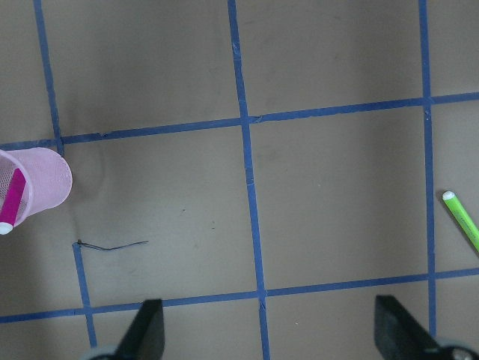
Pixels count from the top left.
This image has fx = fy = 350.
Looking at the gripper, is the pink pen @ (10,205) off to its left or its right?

Left.

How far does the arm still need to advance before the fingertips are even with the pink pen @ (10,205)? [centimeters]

20.3 cm.

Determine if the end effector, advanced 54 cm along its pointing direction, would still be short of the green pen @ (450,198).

No.

